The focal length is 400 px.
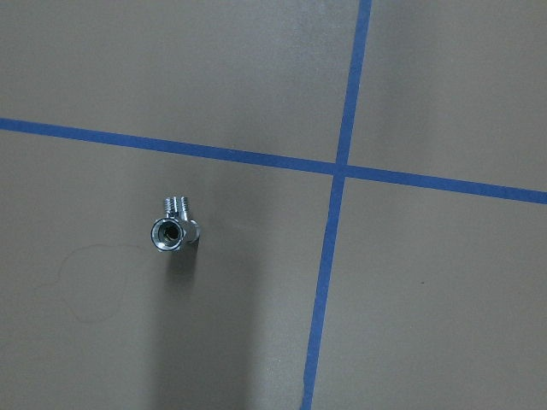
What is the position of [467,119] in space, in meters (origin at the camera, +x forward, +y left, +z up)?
(0.327, -0.161, 0.071)

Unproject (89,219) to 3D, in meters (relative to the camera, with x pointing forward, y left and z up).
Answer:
(0.344, 0.159, -0.013)

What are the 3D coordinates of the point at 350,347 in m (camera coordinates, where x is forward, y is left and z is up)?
(0.333, -0.066, -0.120)

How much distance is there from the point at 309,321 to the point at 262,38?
0.797 ft

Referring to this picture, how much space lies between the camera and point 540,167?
324mm

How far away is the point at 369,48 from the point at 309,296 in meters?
0.215

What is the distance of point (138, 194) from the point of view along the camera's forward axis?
0.341 metres

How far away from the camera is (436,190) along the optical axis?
1.078 feet

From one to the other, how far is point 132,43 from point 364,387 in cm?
35.3

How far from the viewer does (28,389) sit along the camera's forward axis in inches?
13.71

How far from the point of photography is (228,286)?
33.8 centimetres

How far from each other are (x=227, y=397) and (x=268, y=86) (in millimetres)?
268

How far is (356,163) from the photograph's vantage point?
33.1cm

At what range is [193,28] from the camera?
0.338m

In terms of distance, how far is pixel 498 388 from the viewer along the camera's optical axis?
0.329 m

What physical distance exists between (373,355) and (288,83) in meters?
0.241

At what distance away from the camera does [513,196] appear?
1.068 feet

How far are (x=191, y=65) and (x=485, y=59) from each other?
0.246 meters
